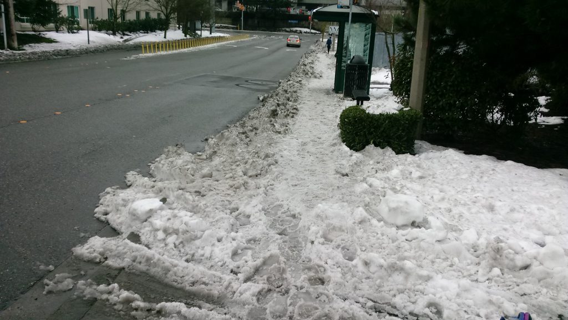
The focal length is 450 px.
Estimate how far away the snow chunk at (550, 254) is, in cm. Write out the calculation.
Edge pixels: (536, 256), (567, 256)
True span: about 28.6 cm
Span in the image = 567 - 536 = 31 px
Distance from the camera = focal length * true span / span in the image = 450 * 28.6 / 31 = 415.2 cm
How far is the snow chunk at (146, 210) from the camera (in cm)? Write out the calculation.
Edge pixels: (133, 219), (159, 198)
True span: about 36.2 cm
Span in the image = sqrt((159 - 133)^2 + (219 - 198)^2) = 33 px
Distance from the camera = focal length * true span / span in the image = 450 * 36.2 / 33 = 493.6 cm
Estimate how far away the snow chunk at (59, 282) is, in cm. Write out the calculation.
Edge pixels: (44, 285), (75, 281)
True span: about 26.5 cm
Span in the image = sqrt((75 - 44)^2 + (285 - 281)^2) = 31 px
Distance from the camera = focal length * true span / span in the image = 450 * 26.5 / 31 = 384.7 cm
